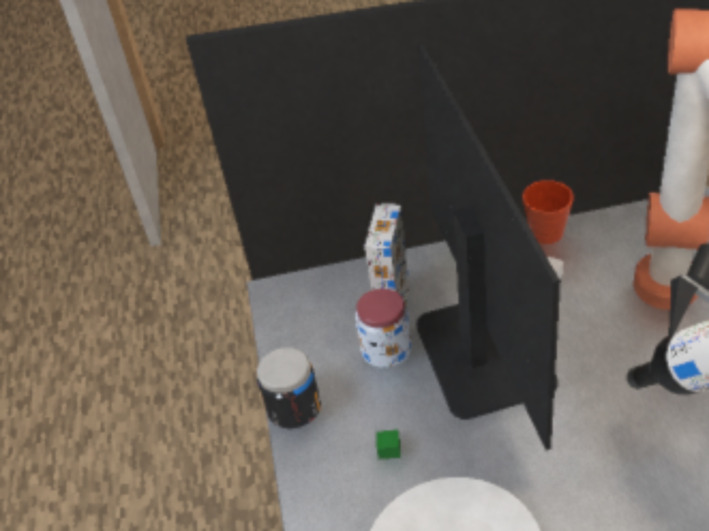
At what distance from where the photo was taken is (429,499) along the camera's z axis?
4.098 feet

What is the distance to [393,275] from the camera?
1.400 meters

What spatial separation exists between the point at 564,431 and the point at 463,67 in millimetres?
711

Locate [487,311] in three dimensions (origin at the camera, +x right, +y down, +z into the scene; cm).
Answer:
(19.1, 6.6, 132.5)

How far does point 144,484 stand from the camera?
95.49 inches

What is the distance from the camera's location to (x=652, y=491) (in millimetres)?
1223

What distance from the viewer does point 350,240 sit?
6.304ft

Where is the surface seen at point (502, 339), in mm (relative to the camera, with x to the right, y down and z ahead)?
(205, 102, 1276)

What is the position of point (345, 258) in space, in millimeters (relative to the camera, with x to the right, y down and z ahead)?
(-13, -15, 1951)

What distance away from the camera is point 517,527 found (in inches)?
47.28

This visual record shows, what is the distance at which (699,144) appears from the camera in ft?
4.112

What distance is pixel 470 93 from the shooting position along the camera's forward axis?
1726 millimetres

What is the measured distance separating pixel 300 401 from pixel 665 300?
23.18 inches

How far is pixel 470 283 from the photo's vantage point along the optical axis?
1278 mm
